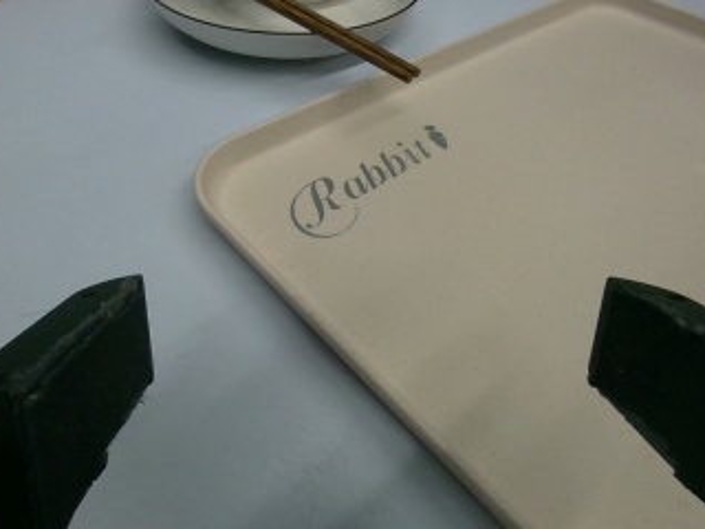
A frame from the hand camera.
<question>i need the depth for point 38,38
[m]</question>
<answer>0.293 m</answer>
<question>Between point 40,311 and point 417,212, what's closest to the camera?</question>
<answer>point 40,311</answer>
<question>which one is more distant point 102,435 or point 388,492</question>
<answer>point 388,492</answer>
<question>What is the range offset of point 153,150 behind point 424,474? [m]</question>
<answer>0.089 m</answer>
